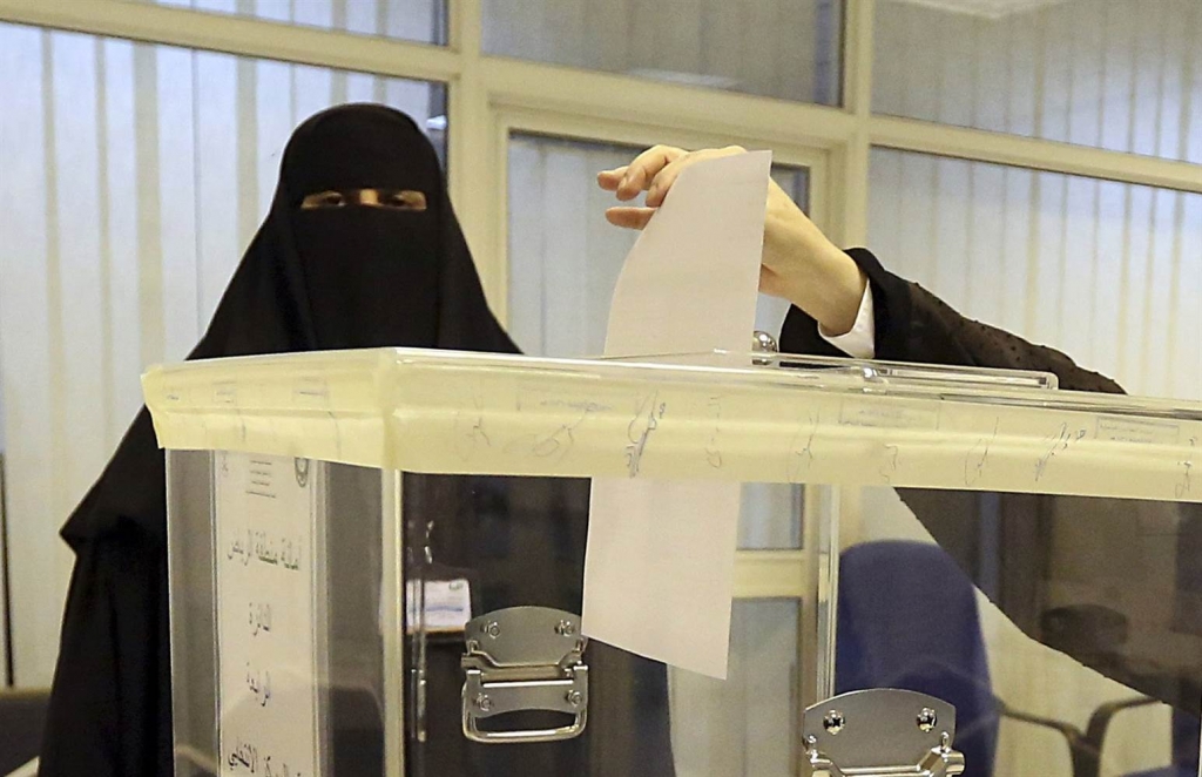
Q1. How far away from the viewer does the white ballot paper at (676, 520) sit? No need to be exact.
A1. Approximately 90 centimetres.

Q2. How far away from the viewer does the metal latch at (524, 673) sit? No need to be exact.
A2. Approximately 91 centimetres.

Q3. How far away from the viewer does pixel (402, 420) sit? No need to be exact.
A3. Approximately 82 centimetres.

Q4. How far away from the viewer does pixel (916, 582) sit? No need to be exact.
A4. Approximately 98 centimetres.

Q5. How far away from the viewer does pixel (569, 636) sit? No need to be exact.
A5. Approximately 92 centimetres.

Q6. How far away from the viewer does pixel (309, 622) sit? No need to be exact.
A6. Approximately 91 centimetres.

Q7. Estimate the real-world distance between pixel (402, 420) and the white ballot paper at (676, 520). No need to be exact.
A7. Approximately 17 centimetres.

